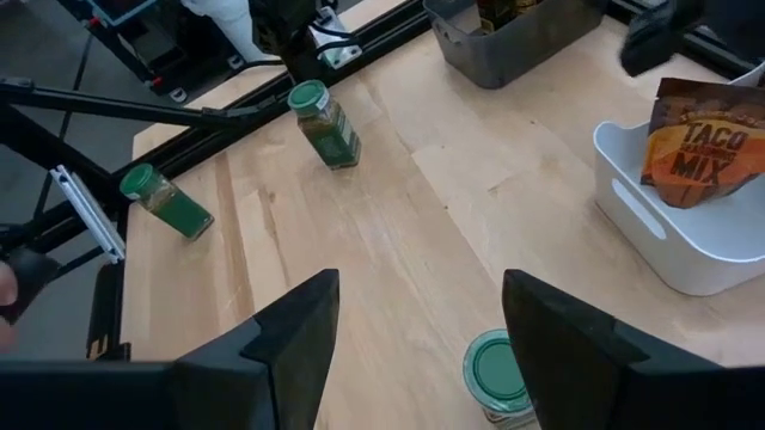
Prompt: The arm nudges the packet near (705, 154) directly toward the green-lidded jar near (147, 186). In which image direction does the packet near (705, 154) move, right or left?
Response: left

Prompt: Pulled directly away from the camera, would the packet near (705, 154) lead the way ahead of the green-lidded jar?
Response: no

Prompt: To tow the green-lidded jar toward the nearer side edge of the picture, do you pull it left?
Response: yes

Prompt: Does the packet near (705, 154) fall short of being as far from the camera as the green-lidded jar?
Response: yes

